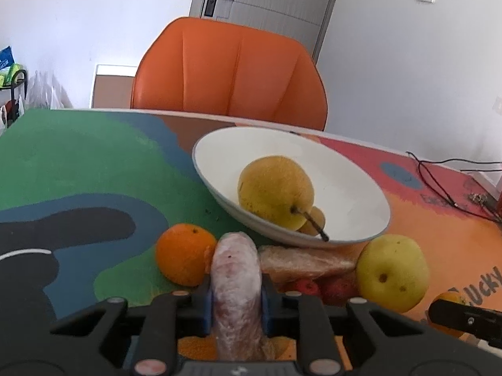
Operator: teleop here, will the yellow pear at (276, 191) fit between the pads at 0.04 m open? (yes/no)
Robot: no
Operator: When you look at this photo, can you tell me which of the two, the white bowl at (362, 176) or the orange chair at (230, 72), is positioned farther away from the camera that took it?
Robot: the orange chair
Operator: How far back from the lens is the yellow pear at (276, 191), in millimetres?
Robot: 207 mm
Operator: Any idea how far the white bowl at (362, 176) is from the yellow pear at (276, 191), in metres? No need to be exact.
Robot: 0.17 m
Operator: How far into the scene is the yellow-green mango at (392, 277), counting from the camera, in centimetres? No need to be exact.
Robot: 17 cm
